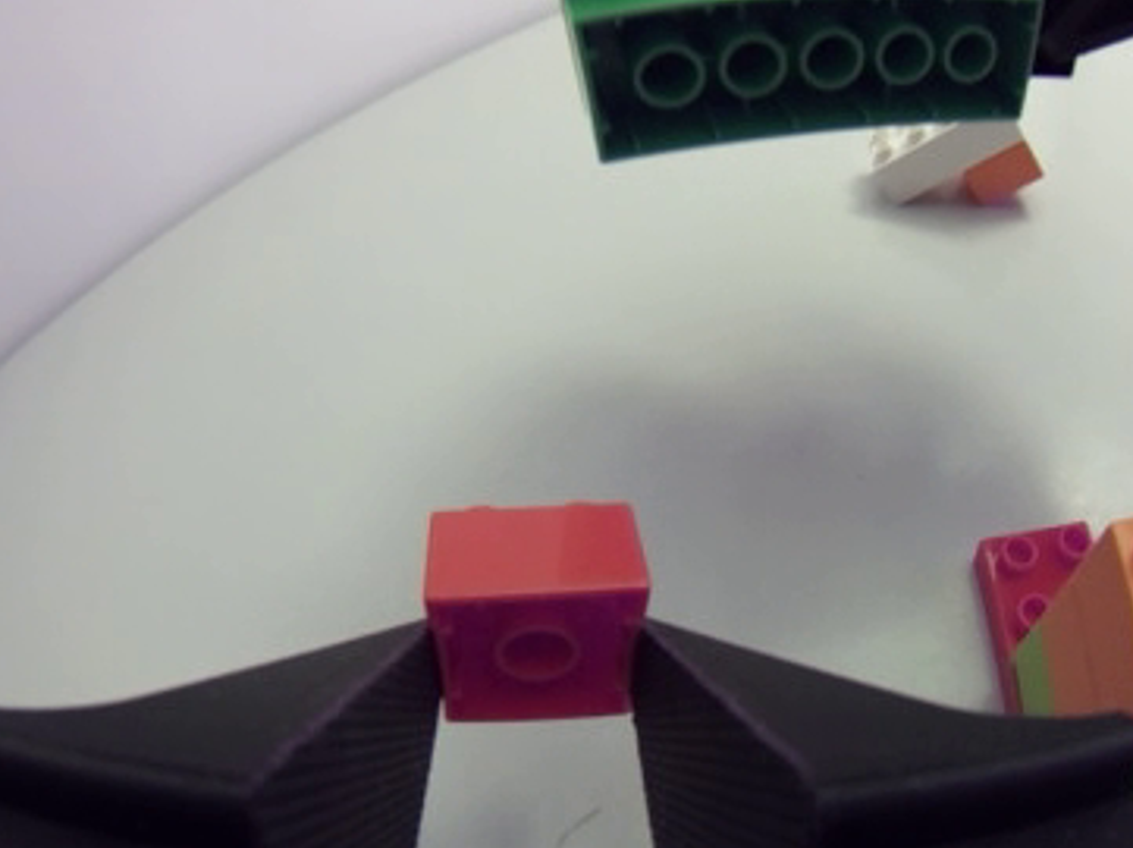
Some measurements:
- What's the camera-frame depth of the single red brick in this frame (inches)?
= 4.0
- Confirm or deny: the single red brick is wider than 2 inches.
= no
